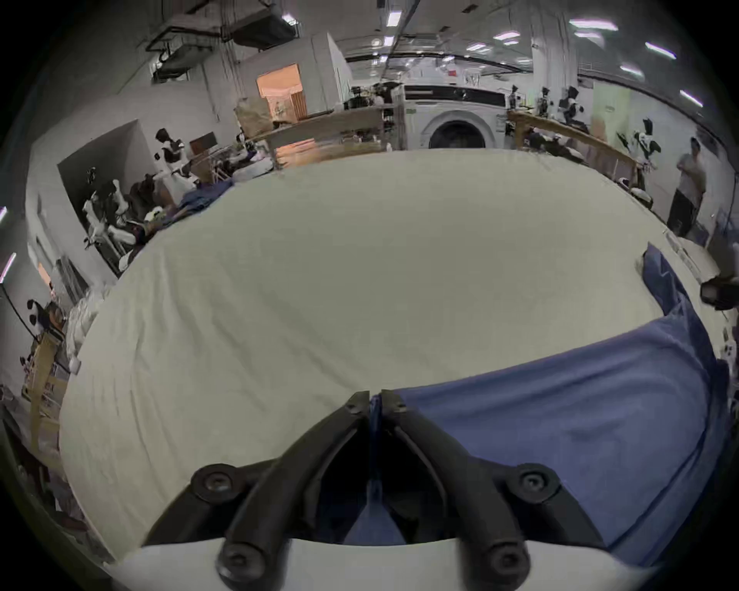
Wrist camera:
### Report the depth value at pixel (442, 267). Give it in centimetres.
23.0 cm

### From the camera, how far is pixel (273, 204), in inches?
17.1 in

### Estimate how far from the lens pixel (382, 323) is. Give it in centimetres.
19.3 cm

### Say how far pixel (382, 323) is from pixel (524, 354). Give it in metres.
0.129 m

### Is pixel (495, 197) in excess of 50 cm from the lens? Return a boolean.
false

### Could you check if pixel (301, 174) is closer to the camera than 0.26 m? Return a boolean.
false

